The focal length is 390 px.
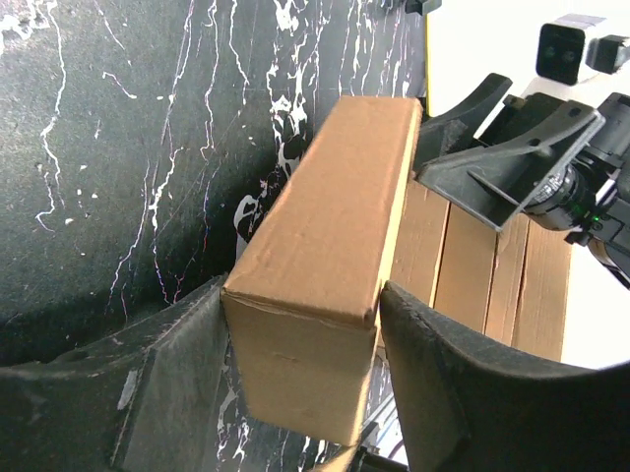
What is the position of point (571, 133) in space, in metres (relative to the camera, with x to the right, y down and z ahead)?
(0.176, -0.070, 0.254)

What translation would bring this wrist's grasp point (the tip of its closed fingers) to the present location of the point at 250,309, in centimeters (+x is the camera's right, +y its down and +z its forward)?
(-1.7, 0.4, -2.3)

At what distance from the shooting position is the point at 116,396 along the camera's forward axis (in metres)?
0.060

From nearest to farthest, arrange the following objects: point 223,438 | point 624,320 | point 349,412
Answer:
point 349,412
point 223,438
point 624,320

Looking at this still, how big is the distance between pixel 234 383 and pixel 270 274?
0.104 meters

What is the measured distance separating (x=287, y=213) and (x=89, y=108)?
0.251 feet

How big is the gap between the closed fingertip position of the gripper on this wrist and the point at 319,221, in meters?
0.026

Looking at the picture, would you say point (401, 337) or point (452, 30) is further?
point (452, 30)

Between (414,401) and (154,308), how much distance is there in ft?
0.335

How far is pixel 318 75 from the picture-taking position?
9.99 inches

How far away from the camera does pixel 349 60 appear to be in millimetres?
300

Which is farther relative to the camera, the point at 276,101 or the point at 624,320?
the point at 624,320

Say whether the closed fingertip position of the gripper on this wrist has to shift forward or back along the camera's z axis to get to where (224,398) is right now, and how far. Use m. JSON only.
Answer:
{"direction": "forward", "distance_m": 0.050}

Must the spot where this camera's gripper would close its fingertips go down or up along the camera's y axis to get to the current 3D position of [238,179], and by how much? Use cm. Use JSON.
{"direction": "up", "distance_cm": 4.8}

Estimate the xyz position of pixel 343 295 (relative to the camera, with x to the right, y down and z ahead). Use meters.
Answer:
(0.011, 0.018, 0.123)

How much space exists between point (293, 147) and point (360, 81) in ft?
0.438

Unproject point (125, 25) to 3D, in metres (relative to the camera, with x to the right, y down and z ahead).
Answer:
(-0.059, -0.069, 0.123)

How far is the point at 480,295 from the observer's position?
1.545 feet

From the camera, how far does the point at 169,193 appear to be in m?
0.149

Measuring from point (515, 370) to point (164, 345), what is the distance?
0.067m

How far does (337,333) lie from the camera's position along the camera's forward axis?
4.77 inches

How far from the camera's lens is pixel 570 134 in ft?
0.837

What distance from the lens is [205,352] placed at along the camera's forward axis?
0.360 ft

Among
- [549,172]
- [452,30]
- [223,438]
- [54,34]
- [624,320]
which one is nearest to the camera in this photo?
[54,34]

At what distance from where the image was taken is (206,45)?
15.7 centimetres

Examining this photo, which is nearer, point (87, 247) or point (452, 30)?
point (87, 247)

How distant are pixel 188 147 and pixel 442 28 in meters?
0.409
